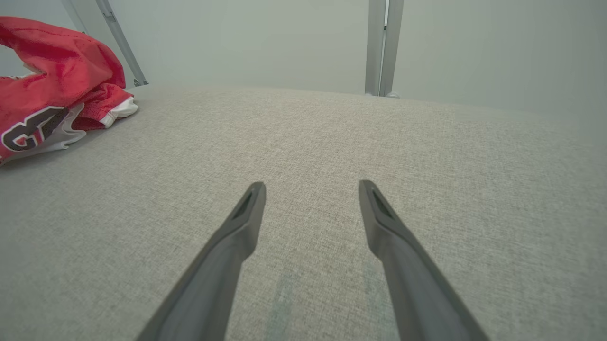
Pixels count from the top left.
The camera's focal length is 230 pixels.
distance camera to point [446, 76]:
542 millimeters
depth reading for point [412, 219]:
155 millimeters
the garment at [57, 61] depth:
286 millimeters
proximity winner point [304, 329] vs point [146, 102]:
point [304, 329]
